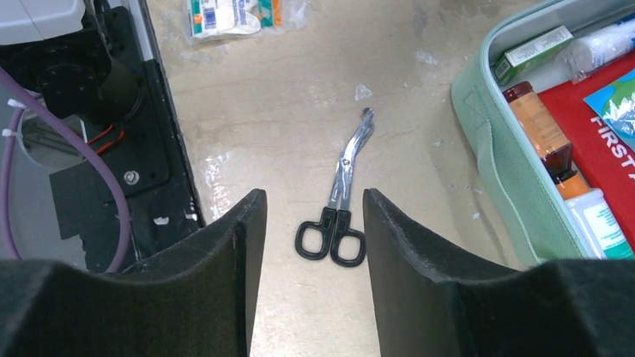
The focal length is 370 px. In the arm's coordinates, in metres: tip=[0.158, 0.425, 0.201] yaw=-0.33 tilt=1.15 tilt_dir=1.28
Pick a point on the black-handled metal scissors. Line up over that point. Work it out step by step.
Black-handled metal scissors: pixel (333, 226)
Going straight down, the gripper lands at: (337, 228)
Offset right in the picture ≈ -0.004 m
Offset up in the picture ≈ 0.002 m
Picture right, in the arm's axes = (cos(yaw), sin(yaw)) = (cos(-0.33), sin(-0.33)) = (0.946, -0.324)
Picture up, in the arm's axes = (-sin(yaw), cos(yaw)) = (0.324, 0.946)
Move = offset right × picture right + offset up × picture up = -0.004 × (0.946, -0.324) + 0.002 × (0.324, 0.946) = (-0.003, 0.003) m
New position = tip + move = (0.158, 0.425) + (-0.003, 0.003) = (0.155, 0.428) m
Distance to move = √((-0.003)² + 0.003²) = 0.004 m
Lined up already (within 0.02 m)? 0.004 < 0.02, so yes
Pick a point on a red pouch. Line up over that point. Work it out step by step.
Red pouch: pixel (613, 170)
Going straight down, the gripper lands at: (337, 228)
Offset right in the picture ≈ 0.227 m
Offset up in the picture ≈ 0.042 m
Picture right, in the arm's axes = (cos(yaw), sin(yaw)) = (cos(-0.33), sin(-0.33)) = (0.946, -0.324)
Picture up, in the arm's axes = (-sin(yaw), cos(yaw)) = (0.324, 0.946)
Move = offset right × picture right + offset up × picture up = 0.227 × (0.946, -0.324) + 0.042 × (0.324, 0.946) = (0.228, -0.034) m
New position = tip + move = (0.158, 0.425) + (0.228, -0.034) = (0.386, 0.391) m
Distance to move = √(0.228² + (-0.034)²) = 0.231 m
Lined up already (within 0.02 m)? 0.231 ≥ 0.02, so no
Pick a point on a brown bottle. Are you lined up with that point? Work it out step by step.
Brown bottle: pixel (547, 138)
Going straight down, the gripper lands at: (337, 228)
Offset right in the picture ≈ 0.164 m
Offset up in the picture ≈ 0.061 m
Picture right, in the arm's axes = (cos(yaw), sin(yaw)) = (cos(-0.33), sin(-0.33)) = (0.946, -0.324)
Picture up, in the arm's axes = (-sin(yaw), cos(yaw)) = (0.324, 0.946)
Move = offset right × picture right + offset up × picture up = 0.164 × (0.946, -0.324) + 0.061 × (0.324, 0.946) = (0.175, 0.005) m
New position = tip + move = (0.158, 0.425) + (0.175, 0.005) = (0.333, 0.430) m
Distance to move = √(0.175² + 0.005²) = 0.175 m
Lined up (within 0.02 m)? 0.175 ≥ 0.02, so no
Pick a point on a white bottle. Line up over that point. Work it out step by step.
White bottle: pixel (595, 224)
Going straight down, the gripper lands at: (337, 228)
Offset right in the picture ≈ 0.189 m
Offset up in the picture ≈ -0.003 m
Picture right, in the arm's axes = (cos(yaw), sin(yaw)) = (cos(-0.33), sin(-0.33)) = (0.946, -0.324)
Picture up, in the arm's axes = (-sin(yaw), cos(yaw)) = (0.324, 0.946)
Move = offset right × picture right + offset up × picture up = 0.189 × (0.946, -0.324) + (-0.003) × (0.324, 0.946) = (0.178, -0.064) m
New position = tip + move = (0.158, 0.425) + (0.178, -0.064) = (0.336, 0.361) m
Distance to move = √(0.178² + (-0.064)²) = 0.189 m
Lined up already (within 0.02 m)? 0.189 ≥ 0.02, so no
